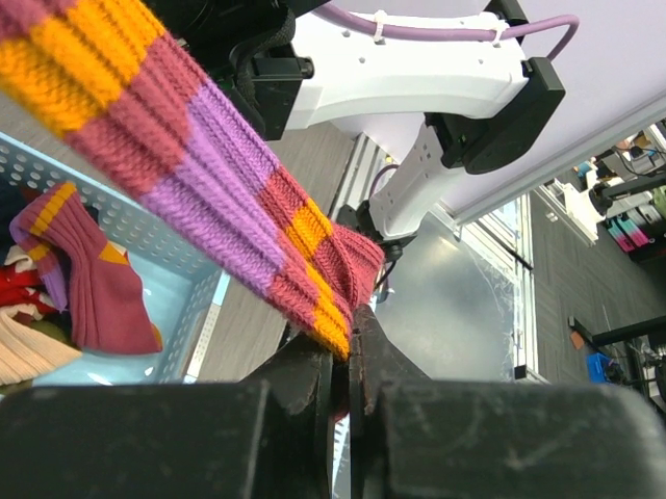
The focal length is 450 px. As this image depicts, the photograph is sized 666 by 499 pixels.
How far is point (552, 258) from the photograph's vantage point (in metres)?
3.234

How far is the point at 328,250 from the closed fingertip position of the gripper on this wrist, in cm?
4.0

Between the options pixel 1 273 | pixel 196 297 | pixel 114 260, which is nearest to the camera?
pixel 1 273

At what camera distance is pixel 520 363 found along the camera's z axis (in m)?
0.939

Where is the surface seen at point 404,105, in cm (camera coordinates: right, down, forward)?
(4.9, -9.9, 30.7)

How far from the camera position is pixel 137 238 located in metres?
0.499

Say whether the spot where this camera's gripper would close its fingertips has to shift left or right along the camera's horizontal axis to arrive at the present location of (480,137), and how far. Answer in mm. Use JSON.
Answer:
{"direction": "right", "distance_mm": 125}

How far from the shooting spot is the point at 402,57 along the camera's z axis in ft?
0.910

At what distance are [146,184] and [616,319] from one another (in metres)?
4.227

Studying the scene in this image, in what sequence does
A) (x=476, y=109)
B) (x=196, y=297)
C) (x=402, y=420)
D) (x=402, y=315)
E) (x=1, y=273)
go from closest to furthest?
(x=402, y=420), (x=476, y=109), (x=1, y=273), (x=196, y=297), (x=402, y=315)

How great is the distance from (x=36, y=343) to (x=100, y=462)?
43.3 centimetres

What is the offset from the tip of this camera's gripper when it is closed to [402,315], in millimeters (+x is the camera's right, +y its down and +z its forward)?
(117, 95, 621)

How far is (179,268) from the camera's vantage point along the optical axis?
53.5 cm

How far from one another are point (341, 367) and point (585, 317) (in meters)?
3.600

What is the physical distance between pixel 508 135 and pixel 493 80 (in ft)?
0.242

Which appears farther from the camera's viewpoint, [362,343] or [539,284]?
[539,284]

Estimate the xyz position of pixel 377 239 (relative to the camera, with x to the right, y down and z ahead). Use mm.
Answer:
(61, -13, 613)

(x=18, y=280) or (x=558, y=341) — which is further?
(x=558, y=341)

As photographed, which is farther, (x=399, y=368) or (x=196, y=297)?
(x=196, y=297)

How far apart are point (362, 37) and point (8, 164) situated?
0.366 meters

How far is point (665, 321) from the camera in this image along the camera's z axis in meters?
2.965

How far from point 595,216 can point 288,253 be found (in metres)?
1.653

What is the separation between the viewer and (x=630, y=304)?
154.19 inches

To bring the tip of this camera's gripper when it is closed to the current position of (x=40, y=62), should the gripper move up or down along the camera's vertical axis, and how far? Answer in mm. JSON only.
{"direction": "up", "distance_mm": 45}

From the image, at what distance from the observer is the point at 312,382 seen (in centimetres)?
8.0

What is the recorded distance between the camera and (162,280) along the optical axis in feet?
1.742

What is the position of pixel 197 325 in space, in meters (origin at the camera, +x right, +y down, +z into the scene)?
(-0.139, 0.079, 0.467)
